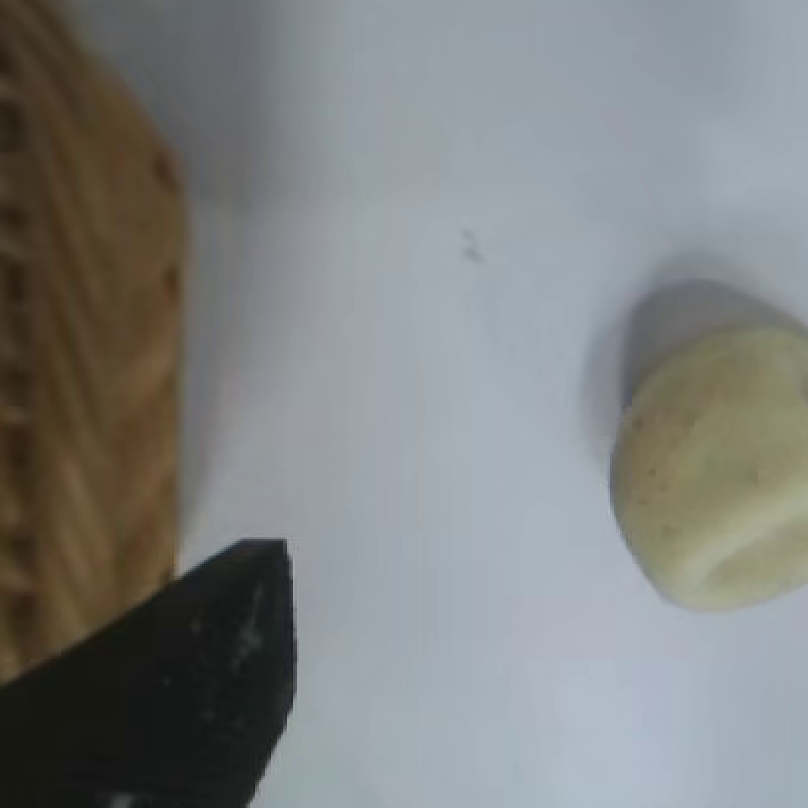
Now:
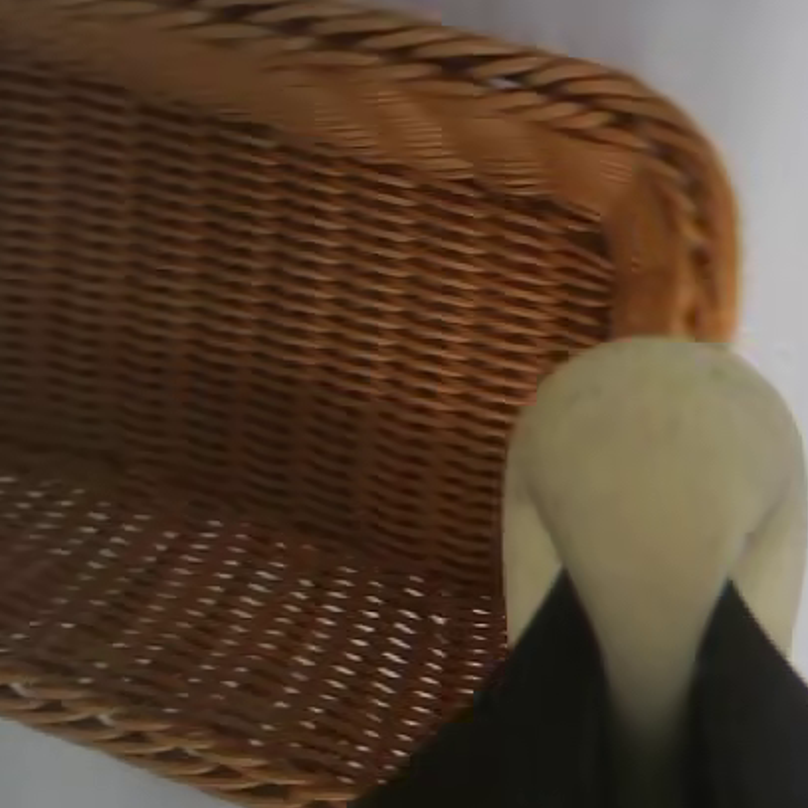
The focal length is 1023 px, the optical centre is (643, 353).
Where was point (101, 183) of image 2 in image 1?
out of view
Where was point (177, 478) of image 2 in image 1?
out of view
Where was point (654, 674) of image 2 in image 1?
moved
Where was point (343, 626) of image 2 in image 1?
out of view
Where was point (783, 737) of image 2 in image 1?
on the gripper
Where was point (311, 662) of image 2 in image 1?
out of view
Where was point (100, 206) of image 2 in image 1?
out of view
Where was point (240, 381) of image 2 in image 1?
out of view
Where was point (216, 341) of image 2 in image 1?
out of view
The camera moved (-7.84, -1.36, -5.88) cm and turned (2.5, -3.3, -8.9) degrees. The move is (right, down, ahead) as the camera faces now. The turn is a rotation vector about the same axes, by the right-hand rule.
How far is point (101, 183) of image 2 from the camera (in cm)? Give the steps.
Same point in image 1: out of view, so can't triangulate
Depth ~ 30.7 cm
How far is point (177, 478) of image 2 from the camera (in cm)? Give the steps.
Same point in image 1: out of view, so can't triangulate
Depth ~ 32.2 cm
